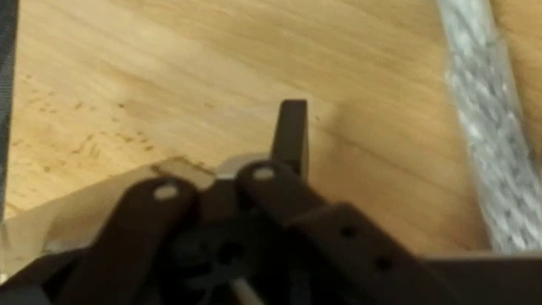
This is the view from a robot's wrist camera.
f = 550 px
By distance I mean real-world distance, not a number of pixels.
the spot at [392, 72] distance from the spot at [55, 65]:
5in.
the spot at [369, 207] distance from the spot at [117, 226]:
4in.
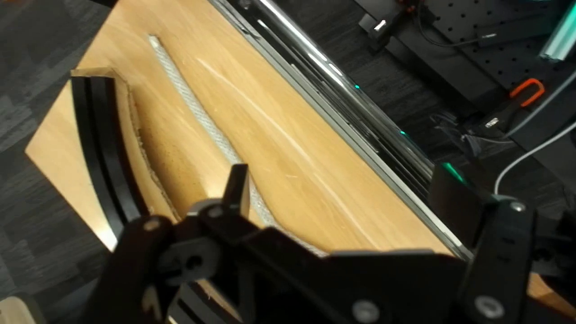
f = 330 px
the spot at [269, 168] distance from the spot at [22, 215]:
89in.
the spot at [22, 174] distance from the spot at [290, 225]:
86in.
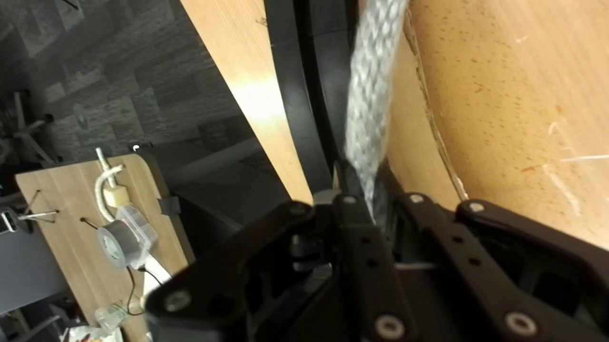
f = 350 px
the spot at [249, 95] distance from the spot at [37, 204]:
68in.
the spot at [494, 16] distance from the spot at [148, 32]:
81in.
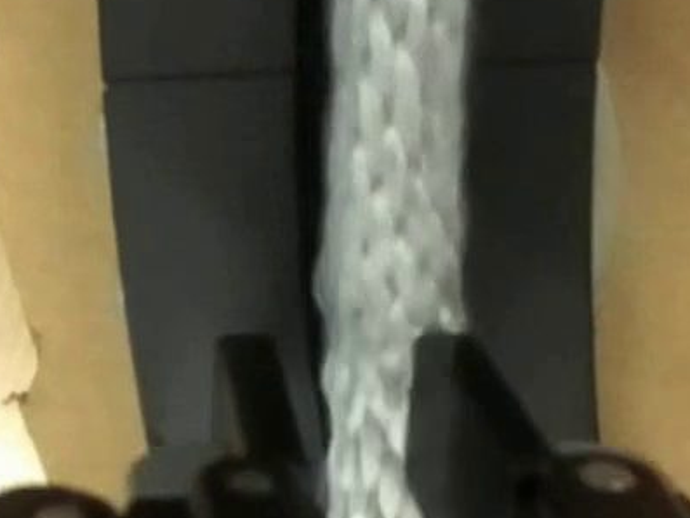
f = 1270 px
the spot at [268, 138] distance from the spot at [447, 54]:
1in.
